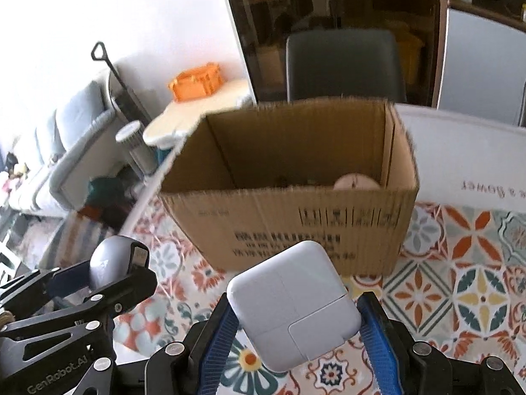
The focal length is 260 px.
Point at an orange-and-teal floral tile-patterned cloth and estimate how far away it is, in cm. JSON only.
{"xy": [481, 298], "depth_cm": 26.0}
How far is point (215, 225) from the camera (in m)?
0.24
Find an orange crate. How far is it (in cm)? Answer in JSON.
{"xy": [200, 82], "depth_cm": 120.8}
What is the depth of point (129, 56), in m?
1.25
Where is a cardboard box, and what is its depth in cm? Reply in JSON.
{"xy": [222, 170], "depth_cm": 35.7}
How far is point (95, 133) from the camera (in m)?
1.30
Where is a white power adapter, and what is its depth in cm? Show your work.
Location: (295, 310)
Endpoints: (267, 259), (320, 355)
Size in pixels = sqrt((320 - 267)**2 + (355 - 259)**2) = 110 px
Real size ~ 4.1 cm
Distance from the camera = focal length * real size / size in pixels = 260 * 4.1 / 110 = 9.7 cm
